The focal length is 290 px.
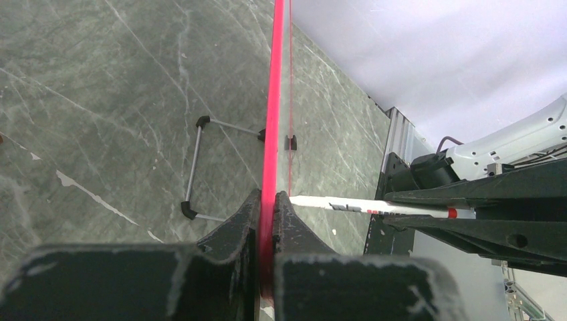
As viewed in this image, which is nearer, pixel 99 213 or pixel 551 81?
pixel 99 213

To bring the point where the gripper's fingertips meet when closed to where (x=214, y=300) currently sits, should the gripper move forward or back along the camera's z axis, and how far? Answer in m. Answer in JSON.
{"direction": "back", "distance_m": 0.100}

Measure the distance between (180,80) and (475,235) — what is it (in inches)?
16.46

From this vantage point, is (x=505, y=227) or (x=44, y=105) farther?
(x=44, y=105)

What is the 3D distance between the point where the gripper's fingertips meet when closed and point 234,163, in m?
0.294

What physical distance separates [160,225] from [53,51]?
0.251 meters

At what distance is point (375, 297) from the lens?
3.1cm

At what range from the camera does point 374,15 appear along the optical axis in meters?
0.687

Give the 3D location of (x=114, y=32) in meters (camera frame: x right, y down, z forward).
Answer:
(-0.240, -0.186, 0.408)

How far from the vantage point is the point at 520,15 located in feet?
1.942

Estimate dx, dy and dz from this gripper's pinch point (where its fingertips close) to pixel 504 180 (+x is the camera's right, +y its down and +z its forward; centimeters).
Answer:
(14.8, -0.6, 3.3)

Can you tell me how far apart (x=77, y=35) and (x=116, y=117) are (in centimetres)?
12.6

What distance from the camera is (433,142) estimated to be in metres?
0.864

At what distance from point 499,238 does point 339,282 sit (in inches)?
7.67

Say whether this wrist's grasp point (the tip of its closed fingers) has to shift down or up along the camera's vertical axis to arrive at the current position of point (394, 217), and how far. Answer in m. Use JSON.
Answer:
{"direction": "down", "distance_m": 0.024}

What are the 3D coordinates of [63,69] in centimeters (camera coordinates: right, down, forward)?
(-26.6, -11.3, 34.7)

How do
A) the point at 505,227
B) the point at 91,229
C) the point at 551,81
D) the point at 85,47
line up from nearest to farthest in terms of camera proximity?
the point at 505,227, the point at 91,229, the point at 85,47, the point at 551,81

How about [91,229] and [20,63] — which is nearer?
[91,229]

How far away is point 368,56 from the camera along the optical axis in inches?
29.89

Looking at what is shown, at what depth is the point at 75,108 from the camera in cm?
33.7

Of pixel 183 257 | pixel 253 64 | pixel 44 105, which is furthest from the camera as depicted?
pixel 253 64

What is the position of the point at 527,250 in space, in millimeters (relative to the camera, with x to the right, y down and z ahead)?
(143, 51, 167)

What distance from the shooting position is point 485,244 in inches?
7.89

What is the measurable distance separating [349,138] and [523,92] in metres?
0.450

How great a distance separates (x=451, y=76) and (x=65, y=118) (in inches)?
31.39

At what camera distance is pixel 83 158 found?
32.1 cm

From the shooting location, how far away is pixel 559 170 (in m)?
0.163
